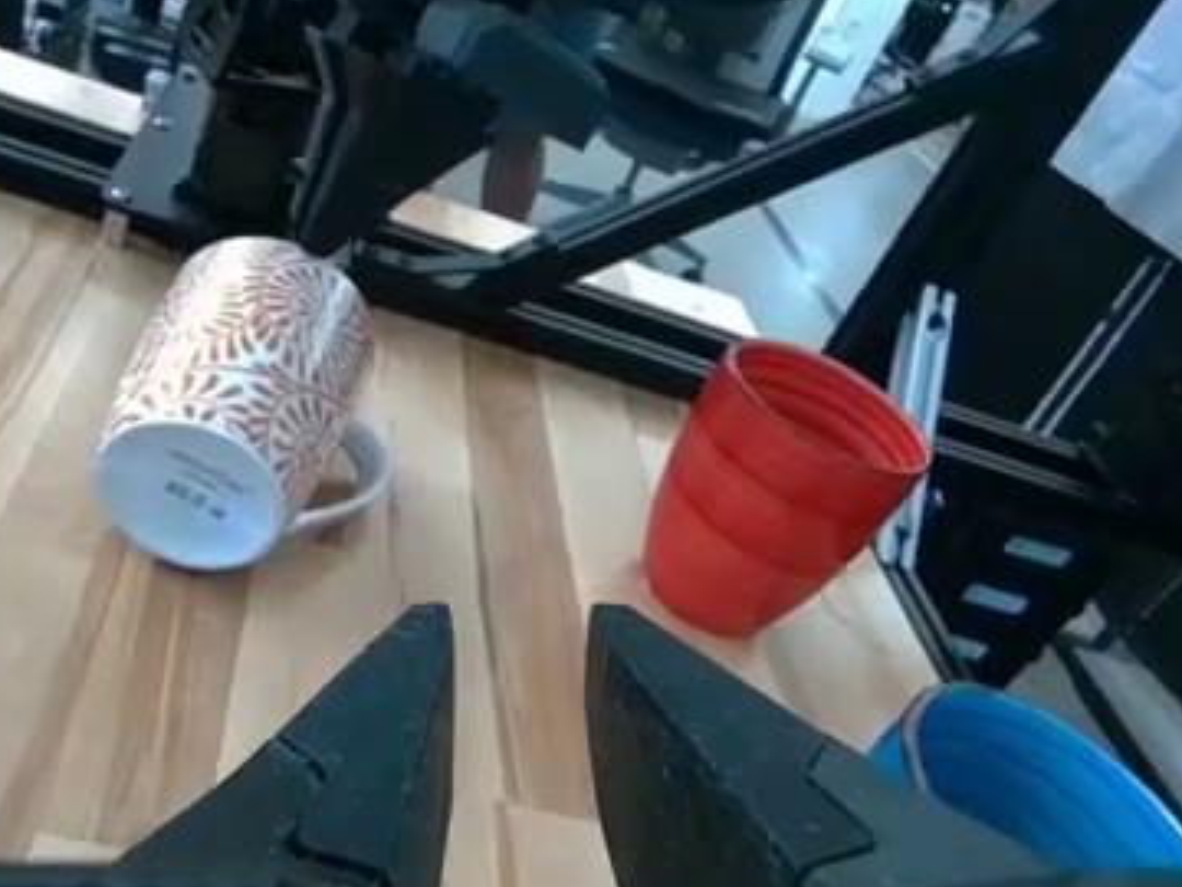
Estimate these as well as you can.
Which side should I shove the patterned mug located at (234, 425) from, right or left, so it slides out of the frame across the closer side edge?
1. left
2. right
2. right
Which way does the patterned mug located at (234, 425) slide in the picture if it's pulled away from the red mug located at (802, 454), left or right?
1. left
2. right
1. left
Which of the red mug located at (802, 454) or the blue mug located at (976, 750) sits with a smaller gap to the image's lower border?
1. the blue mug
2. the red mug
1. the blue mug
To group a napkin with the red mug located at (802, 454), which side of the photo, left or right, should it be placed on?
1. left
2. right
2. right
